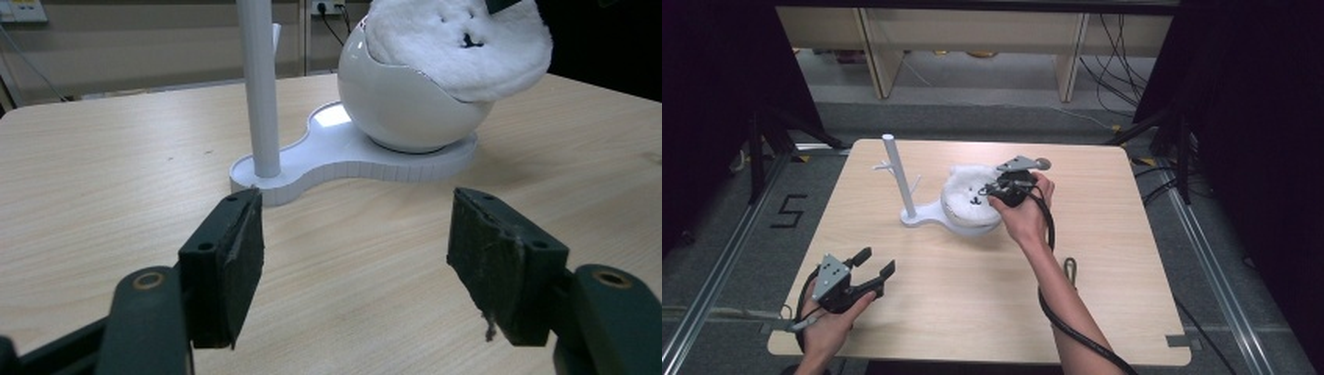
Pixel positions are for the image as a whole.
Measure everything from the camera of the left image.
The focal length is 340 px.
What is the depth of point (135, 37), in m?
1.359
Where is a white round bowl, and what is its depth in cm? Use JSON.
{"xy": [406, 102], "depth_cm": 24.7}
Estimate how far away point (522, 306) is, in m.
0.072
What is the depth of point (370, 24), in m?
0.246
